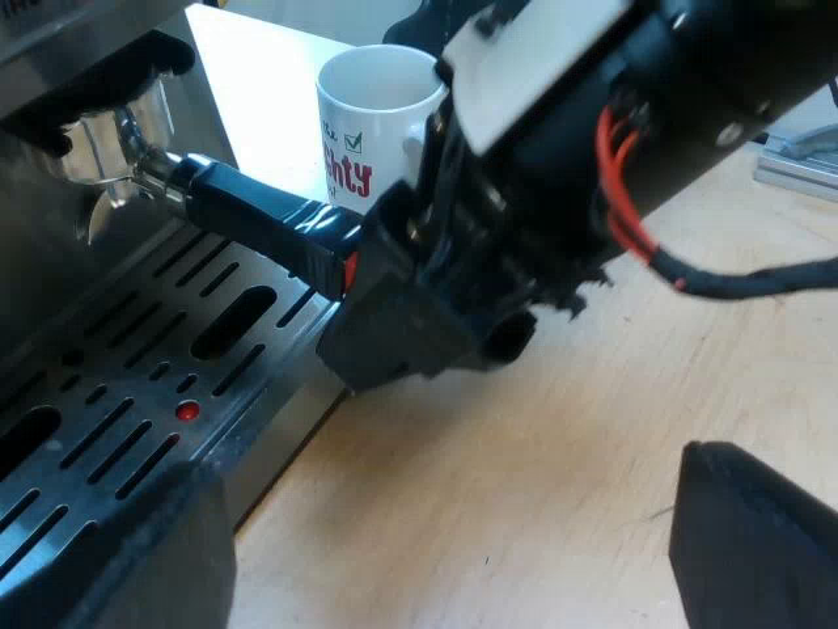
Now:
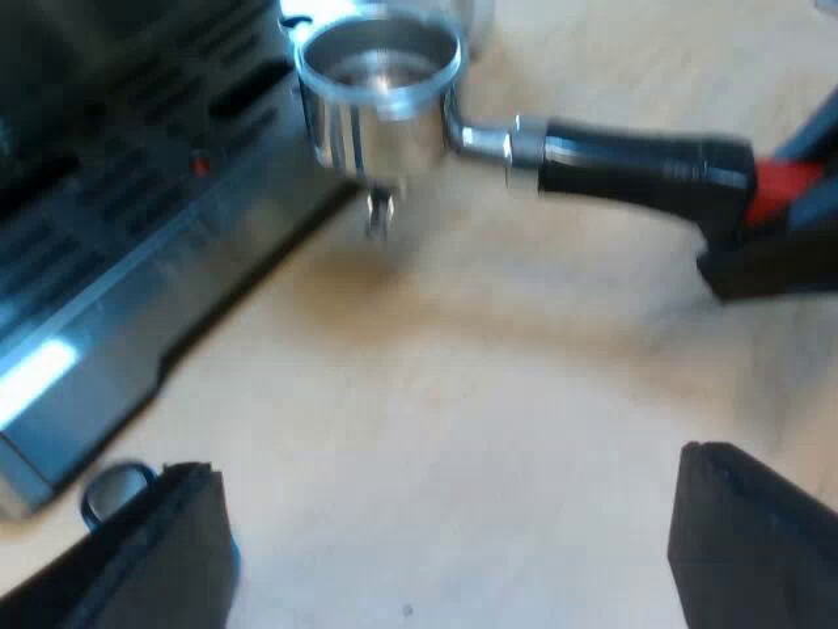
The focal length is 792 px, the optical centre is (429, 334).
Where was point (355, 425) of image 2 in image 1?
out of view
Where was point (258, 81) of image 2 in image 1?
[240, 313]
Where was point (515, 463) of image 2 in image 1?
out of view
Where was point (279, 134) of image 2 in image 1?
[267, 372]
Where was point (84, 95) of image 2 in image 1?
[61, 340]
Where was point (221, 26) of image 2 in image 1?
[198, 254]
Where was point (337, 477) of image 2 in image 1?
out of view
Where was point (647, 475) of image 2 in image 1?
out of view
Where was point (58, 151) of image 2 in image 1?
[37, 409]
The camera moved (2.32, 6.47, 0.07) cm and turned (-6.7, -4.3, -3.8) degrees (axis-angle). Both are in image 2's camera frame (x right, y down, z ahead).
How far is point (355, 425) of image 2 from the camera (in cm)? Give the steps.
Match in image 1: out of view, so can't triangulate
Depth ~ 34.6 cm
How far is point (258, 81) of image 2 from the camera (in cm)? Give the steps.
Match in image 1: (240, 313)
Lens distortion: small
Corrected for the turn = (240, 313) rotated by (6.7, 4.3, 3.8) degrees = (305, 210)
Shift in y = 210 - 81 = 129 px
Pixels from centre = 210 - 334 = -124 px
Depth = (focal length * move down - pixels from centre * move ahead) / shift = (792 * 6.47 - (-124) * 0.07) / 129 = (5124.24 - (-8.68)) / 129 = 5132.92 / 129 = 39.8 cm
